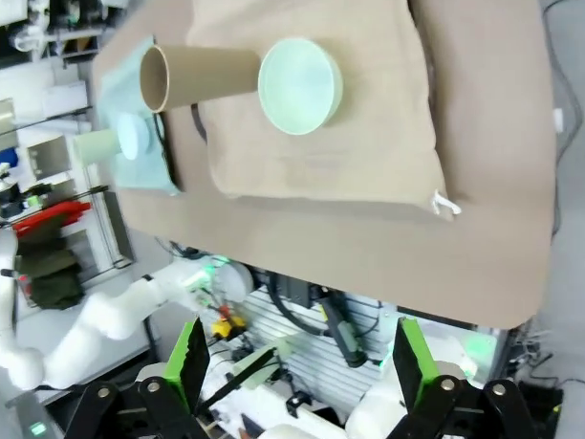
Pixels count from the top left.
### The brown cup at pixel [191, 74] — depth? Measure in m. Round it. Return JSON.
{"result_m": 0.4}

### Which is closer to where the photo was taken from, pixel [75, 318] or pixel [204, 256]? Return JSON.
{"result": "pixel [204, 256]"}

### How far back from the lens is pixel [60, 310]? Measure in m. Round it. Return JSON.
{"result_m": 3.7}

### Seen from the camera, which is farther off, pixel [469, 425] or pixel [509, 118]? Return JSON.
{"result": "pixel [509, 118]"}

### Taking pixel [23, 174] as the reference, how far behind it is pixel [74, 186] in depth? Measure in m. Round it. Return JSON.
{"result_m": 0.6}

